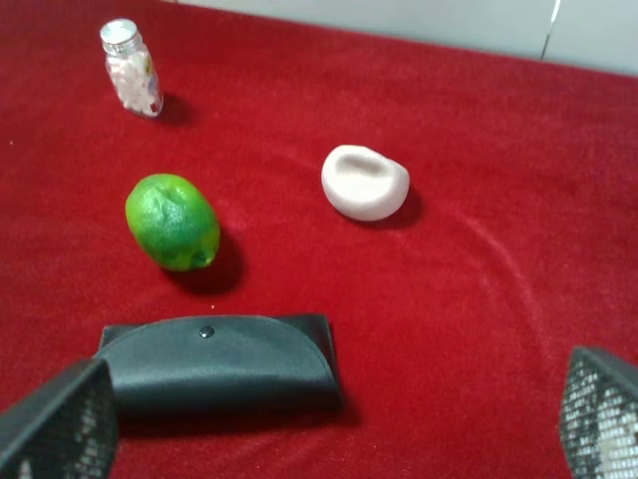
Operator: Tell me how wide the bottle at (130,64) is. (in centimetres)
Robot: Around 4.0 centimetres across.
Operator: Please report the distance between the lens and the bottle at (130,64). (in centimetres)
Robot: About 53.0 centimetres from the camera.
